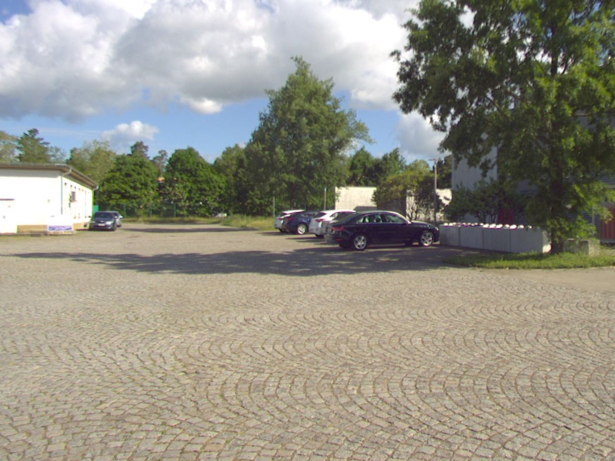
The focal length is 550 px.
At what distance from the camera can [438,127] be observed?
13683mm

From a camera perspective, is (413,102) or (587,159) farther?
(413,102)

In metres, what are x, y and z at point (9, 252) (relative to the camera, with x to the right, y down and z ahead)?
(-11.08, 0.78, 22.34)

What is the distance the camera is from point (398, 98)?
1487 centimetres

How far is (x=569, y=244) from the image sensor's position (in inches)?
624

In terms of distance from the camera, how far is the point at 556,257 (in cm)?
1353

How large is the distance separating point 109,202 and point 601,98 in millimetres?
79780

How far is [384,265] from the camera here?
47.5 ft

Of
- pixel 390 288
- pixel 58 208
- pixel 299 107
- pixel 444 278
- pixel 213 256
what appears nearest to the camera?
pixel 390 288

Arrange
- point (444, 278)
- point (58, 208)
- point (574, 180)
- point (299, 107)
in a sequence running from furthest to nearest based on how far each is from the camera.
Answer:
point (299, 107) → point (58, 208) → point (574, 180) → point (444, 278)

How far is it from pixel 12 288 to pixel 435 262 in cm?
980

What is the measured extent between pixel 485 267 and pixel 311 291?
5716 mm

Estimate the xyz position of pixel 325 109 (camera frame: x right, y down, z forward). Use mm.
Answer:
(1389, -8402, 38918)

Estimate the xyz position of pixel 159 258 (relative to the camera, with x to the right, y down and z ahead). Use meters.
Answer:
(-5.15, 0.95, 20.38)

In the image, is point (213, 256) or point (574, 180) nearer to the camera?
point (574, 180)

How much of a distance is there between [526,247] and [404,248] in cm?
484

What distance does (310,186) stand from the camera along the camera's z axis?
4257 centimetres

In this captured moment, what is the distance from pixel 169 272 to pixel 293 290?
5.66 metres

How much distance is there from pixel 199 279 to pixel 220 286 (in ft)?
6.07

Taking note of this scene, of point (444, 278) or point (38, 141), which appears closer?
point (444, 278)

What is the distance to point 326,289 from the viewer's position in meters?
10.0

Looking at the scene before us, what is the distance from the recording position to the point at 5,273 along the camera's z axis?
14438 mm

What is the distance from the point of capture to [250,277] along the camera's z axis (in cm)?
1246
